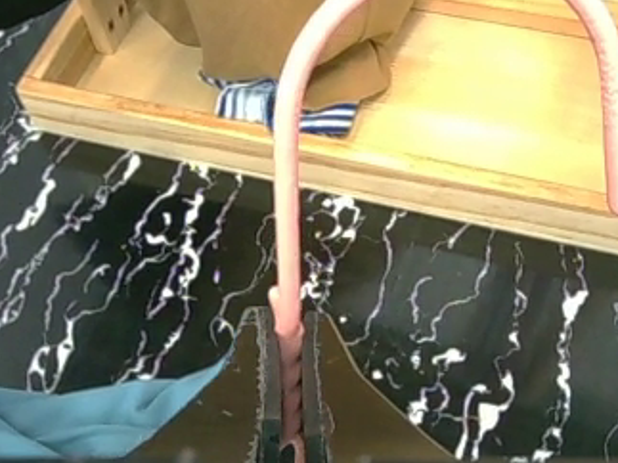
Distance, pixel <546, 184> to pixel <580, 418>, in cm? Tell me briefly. roughly 16.5 centimeters
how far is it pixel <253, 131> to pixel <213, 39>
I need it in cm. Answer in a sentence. It's about 8.6 centimeters.
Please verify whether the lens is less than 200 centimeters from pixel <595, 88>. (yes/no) yes
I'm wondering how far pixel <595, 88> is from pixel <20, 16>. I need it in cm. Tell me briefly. Just about 47.5 centimeters.
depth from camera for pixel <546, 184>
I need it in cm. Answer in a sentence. The camera is 54.6 centimeters from pixel <546, 184>.
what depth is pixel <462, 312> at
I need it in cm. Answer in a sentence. I'd say 55.0 centimeters.
